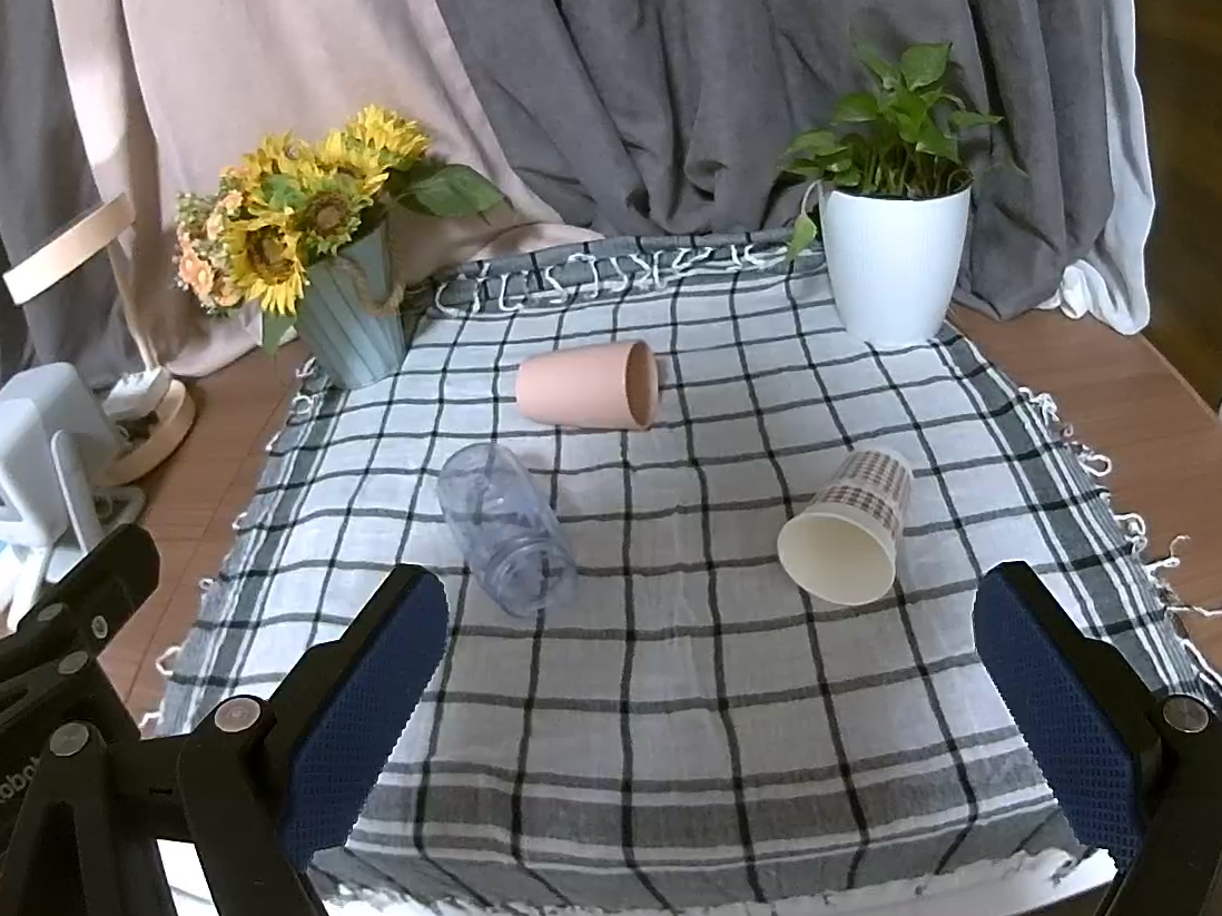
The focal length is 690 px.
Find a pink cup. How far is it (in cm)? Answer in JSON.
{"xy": [587, 385], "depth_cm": 54.0}
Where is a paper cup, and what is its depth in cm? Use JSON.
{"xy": [848, 541], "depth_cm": 38.9}
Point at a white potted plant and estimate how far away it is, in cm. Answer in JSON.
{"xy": [896, 244], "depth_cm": 55.9}
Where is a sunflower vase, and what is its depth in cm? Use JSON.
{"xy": [334, 272], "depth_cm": 57.5}
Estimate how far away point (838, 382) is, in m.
0.594
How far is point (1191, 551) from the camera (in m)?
0.396
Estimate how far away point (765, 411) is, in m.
0.573
